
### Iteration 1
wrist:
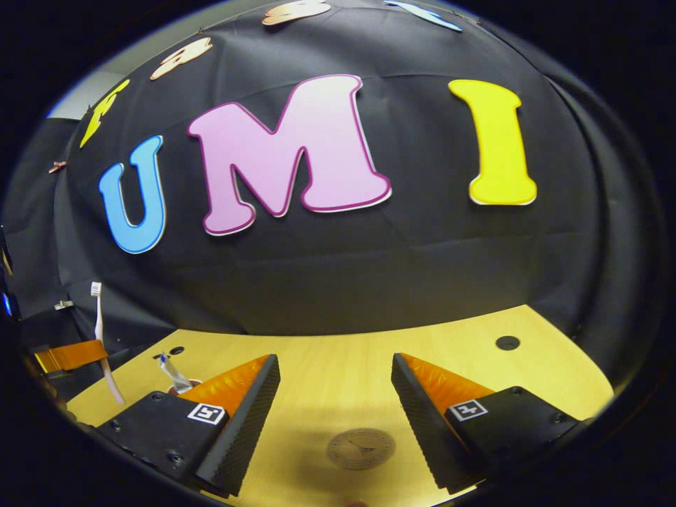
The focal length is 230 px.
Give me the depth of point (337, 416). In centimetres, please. about 26.3 centimeters

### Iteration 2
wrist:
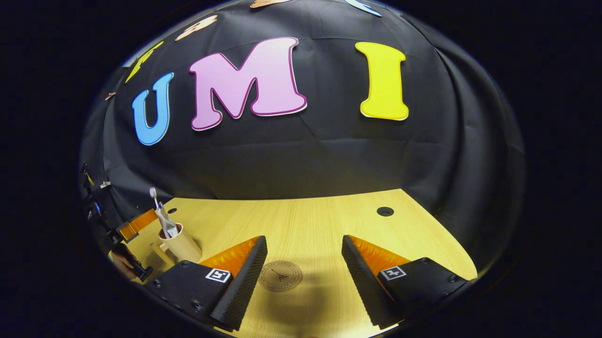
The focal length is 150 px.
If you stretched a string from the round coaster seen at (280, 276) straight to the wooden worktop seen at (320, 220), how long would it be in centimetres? about 21.6 centimeters
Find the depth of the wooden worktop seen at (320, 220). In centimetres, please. about 40.9 centimeters
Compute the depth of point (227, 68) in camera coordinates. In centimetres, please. about 29.8 centimeters
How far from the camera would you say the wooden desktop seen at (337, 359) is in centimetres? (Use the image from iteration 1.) about 43.0 centimeters
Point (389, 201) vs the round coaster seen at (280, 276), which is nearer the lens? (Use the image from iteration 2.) the round coaster seen at (280, 276)
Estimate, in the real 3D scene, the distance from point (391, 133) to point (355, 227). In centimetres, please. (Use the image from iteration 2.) about 34.1 centimeters
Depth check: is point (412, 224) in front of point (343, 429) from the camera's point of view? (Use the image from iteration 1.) no
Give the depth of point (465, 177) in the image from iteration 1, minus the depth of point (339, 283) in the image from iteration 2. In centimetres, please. 15.1 centimeters
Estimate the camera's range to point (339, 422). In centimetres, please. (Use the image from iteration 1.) about 25.0 centimeters
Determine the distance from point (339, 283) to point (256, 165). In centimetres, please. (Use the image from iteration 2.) about 43.3 centimeters
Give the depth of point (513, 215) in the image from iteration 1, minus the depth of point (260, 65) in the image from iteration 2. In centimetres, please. 4.9 centimeters
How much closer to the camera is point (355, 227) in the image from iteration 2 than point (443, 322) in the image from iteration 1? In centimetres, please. 11.8 centimeters
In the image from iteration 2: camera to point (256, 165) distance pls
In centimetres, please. about 47.3 centimeters
